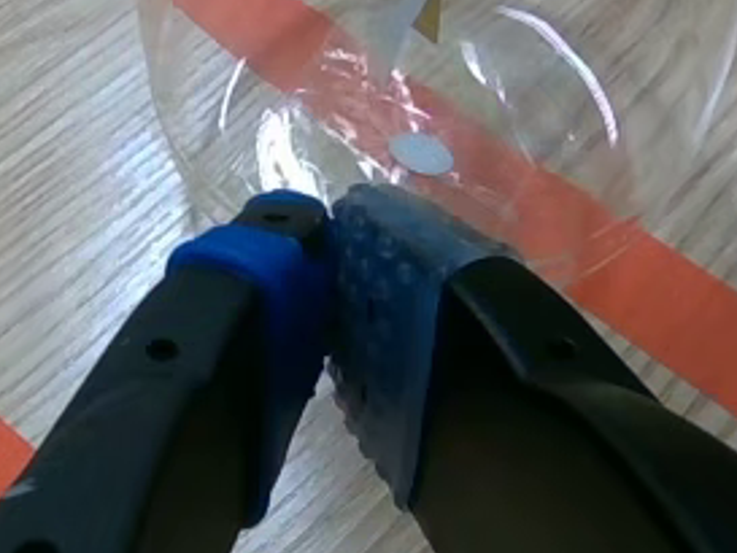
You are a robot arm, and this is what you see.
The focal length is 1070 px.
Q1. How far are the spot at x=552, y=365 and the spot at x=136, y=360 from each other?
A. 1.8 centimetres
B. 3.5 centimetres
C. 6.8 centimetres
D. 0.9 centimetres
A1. B.

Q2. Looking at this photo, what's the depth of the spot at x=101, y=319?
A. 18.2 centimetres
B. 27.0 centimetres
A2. A.

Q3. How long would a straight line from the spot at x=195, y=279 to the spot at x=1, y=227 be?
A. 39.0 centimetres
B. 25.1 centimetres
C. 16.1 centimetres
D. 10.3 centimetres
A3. D.

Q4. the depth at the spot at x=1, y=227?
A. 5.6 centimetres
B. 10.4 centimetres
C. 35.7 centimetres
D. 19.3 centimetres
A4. D.

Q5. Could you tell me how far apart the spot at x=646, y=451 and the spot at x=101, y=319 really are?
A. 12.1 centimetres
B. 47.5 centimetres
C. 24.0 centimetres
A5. A.

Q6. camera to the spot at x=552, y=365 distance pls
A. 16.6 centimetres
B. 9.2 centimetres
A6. B.

